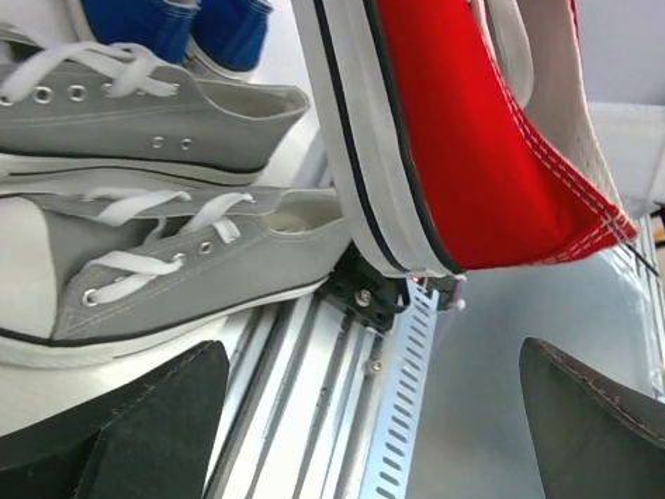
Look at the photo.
Input: Between the grey shoe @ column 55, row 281 and the image centre, which has the larger pixel x-coordinate, the object or the centre?
[a] the centre [b] the object
Output: a
Input: Someone sharing the camera's viewpoint is told to glance toward the grey shoe. With 12 o'clock straight ahead, should they glance nearer 9 o'clock or 3 o'clock?
[a] 9 o'clock [b] 3 o'clock
Output: a
